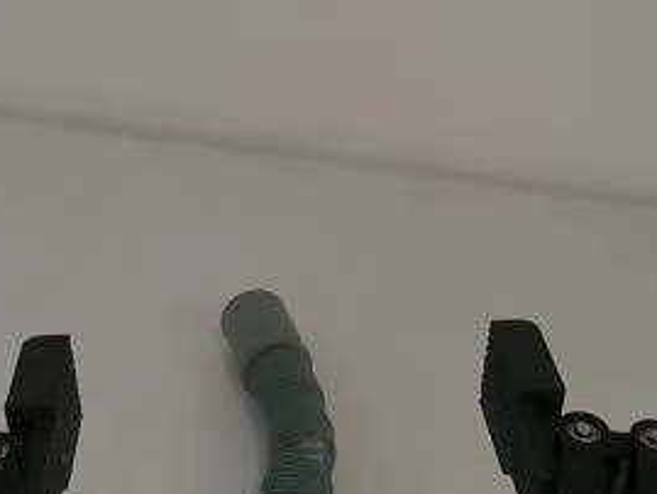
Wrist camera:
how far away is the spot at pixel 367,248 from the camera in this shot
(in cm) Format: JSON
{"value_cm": 42.0}
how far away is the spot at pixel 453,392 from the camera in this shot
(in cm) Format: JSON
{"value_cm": 33.9}
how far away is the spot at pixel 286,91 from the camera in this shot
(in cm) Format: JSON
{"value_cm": 47.1}
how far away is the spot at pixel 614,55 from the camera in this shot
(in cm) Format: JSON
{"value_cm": 41.6}
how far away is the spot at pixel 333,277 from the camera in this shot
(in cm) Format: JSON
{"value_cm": 40.0}
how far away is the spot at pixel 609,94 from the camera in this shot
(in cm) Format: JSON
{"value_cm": 42.6}
